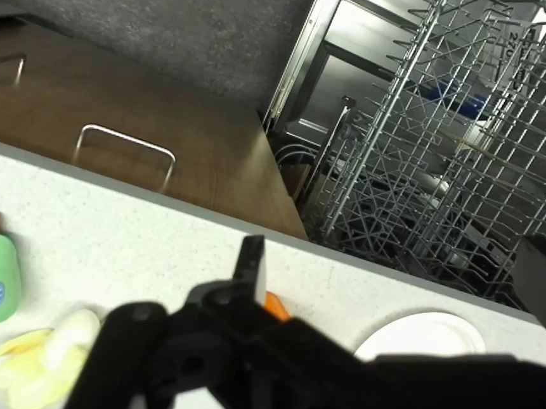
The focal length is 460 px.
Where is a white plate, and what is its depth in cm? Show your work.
Pixel: (423, 334)
Edges: (367, 337), (478, 331)
Apparent size = sqrt((478 - 367)^2 + (337 - 331)^2) = 111 px
True size: about 13.8 cm
Distance from the camera = focal length * true size / apparent size = 460 * 13.8 / 111 = 57.2 cm
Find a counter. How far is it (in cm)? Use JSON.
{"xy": [111, 244], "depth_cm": 45.4}
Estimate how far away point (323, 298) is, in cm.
51.6
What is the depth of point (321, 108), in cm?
116.3
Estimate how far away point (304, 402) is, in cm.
8.3
